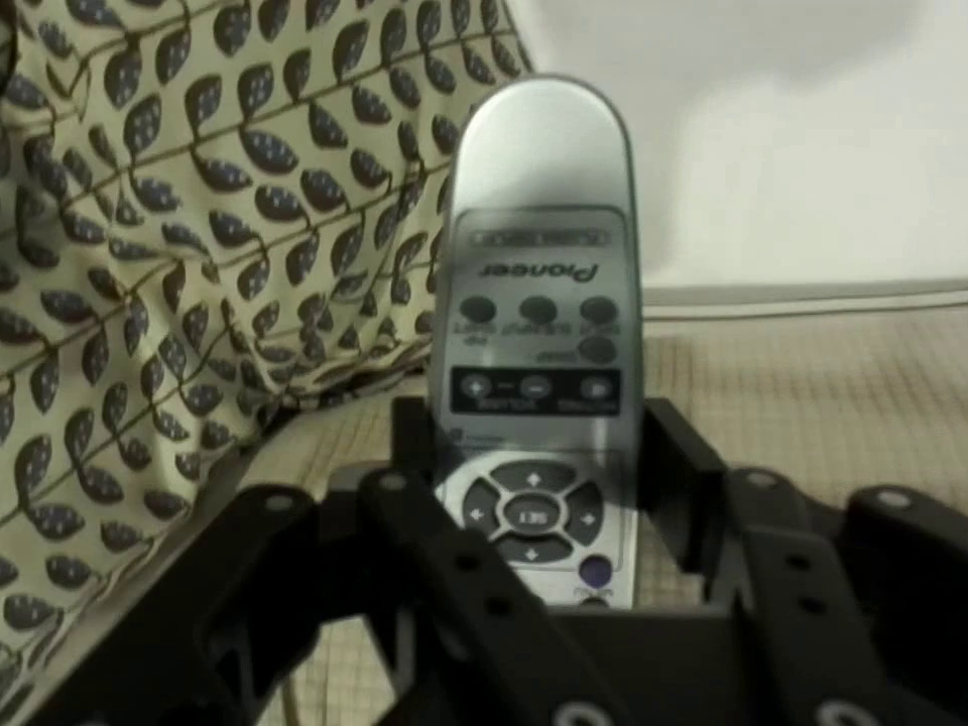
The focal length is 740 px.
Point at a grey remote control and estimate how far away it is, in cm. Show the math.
Position in the image: (537, 262)
Edges: (433, 336), (641, 345)
Apparent size = sqrt((641 - 433)**2 + (345 - 336)**2) = 208 px
Actual size ~ 4.2 cm
Depth = focal length * actual size / apparent size = 740 * 4.2 / 208 = 14.9 cm
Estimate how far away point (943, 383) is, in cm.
28.0
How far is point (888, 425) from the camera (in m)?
0.267
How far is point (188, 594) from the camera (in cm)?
9.6
